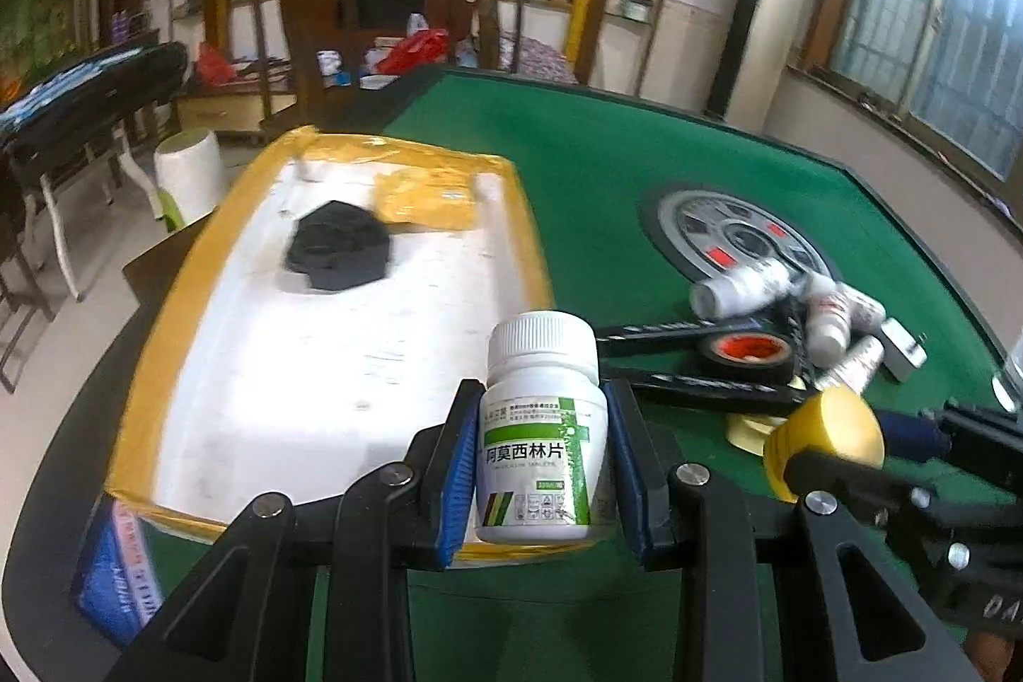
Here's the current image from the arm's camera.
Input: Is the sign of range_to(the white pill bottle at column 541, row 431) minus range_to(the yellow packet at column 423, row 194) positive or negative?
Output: Negative.
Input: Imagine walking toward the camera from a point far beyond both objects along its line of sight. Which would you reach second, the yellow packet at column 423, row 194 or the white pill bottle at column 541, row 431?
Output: The white pill bottle.
